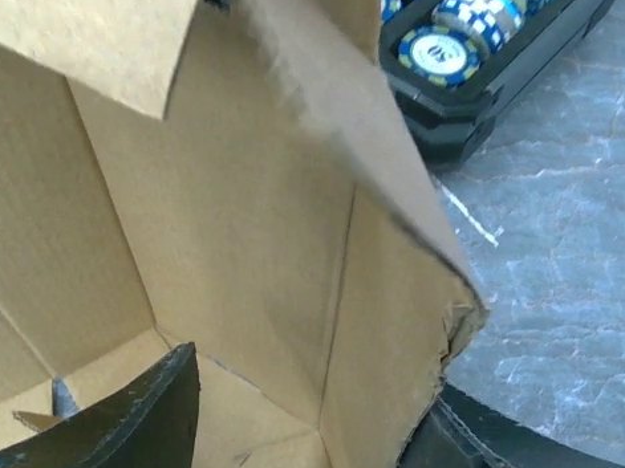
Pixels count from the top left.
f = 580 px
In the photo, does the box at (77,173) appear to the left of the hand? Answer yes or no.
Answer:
yes
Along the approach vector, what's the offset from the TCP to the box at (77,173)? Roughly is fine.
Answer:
about 6 centimeters
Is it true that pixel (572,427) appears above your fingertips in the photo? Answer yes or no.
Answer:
no
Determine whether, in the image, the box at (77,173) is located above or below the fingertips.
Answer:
above
